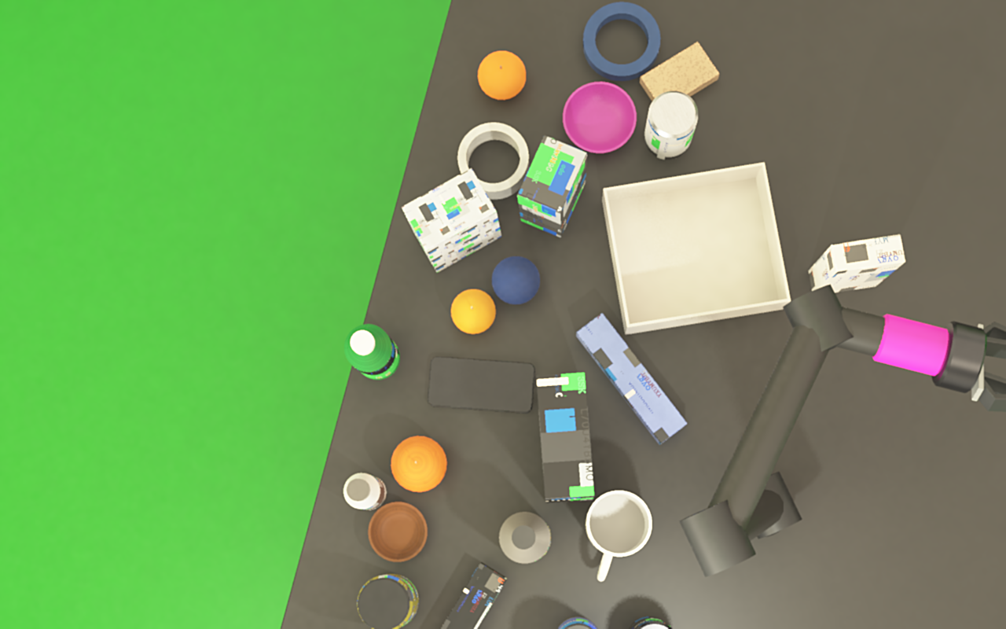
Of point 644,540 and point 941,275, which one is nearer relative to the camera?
point 644,540

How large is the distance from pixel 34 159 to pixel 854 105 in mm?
1681

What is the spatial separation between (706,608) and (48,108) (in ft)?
5.723

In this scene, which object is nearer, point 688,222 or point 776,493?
point 776,493

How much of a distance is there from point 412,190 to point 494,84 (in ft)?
0.625

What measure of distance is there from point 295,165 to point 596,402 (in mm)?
1127

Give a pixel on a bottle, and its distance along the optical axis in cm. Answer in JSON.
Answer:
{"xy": [524, 537], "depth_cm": 186.8}

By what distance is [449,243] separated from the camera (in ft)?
6.469

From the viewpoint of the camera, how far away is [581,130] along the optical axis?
2.117 meters

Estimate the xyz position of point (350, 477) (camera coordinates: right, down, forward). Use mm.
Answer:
(-202, 216, 1978)

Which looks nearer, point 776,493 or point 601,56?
point 776,493

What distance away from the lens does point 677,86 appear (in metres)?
2.097

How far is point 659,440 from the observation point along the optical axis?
201.2cm

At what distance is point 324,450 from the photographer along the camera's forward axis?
2.870 m

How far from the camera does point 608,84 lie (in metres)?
2.097

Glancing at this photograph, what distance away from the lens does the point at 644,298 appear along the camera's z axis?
2.078 meters

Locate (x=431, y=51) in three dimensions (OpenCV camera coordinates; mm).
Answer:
(-144, -526, 2982)

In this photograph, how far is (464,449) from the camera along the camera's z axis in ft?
6.758
